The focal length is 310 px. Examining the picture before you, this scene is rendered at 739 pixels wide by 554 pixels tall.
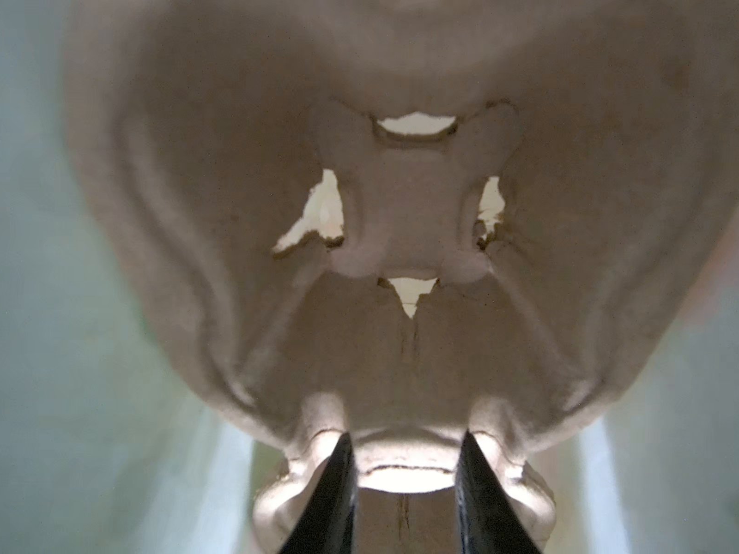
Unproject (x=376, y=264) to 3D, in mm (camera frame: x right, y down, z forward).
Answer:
(3, -4, 100)

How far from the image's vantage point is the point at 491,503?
0.204 ft

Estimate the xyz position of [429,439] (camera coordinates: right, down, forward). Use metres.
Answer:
(0.016, 0.040, 0.081)

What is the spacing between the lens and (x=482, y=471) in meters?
0.07

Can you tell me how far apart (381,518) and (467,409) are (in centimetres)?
4.5

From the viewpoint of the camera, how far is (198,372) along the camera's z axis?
0.08 meters

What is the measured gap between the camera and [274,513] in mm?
105

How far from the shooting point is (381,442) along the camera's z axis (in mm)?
82

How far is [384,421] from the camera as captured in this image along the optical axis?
8.3 centimetres

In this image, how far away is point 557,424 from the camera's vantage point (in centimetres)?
7.5

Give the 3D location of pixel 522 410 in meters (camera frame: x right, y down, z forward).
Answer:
(0.042, 0.034, 0.080)

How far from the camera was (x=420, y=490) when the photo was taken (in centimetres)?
7.2

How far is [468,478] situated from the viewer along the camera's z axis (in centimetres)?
7.0
